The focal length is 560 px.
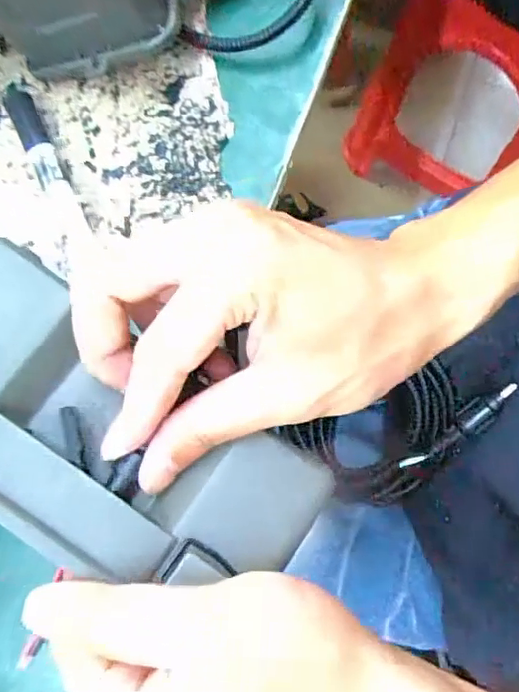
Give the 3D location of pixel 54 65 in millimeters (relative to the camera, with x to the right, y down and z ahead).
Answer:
(-116, -159, 320)

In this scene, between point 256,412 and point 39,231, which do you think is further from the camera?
point 39,231

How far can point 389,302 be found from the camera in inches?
7.60

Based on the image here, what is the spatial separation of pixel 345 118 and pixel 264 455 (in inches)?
46.86

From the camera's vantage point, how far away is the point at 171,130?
1.069ft

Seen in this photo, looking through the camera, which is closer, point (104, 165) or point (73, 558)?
point (73, 558)

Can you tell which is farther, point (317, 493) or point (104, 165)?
point (104, 165)

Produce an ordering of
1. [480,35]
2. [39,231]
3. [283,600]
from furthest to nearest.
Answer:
[480,35]
[39,231]
[283,600]

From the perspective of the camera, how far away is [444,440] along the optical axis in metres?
0.345

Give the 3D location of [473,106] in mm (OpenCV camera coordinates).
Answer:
(440, -493, 1142)

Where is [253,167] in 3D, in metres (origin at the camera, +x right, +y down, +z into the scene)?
(-0.003, -0.102, 0.322)

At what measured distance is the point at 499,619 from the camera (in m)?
0.339

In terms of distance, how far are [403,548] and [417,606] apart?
0.038m

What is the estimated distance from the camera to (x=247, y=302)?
0.560ft

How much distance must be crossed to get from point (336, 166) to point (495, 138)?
36.0 cm

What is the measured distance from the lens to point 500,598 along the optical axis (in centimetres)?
34.1

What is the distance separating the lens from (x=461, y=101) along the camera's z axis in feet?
3.682

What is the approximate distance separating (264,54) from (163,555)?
11.45 inches

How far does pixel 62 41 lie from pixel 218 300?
223 millimetres

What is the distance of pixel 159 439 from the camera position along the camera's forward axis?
196mm

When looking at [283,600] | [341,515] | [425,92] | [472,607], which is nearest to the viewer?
[283,600]

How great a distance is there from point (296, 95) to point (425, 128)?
94.5 centimetres

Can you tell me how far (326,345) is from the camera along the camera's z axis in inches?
7.20
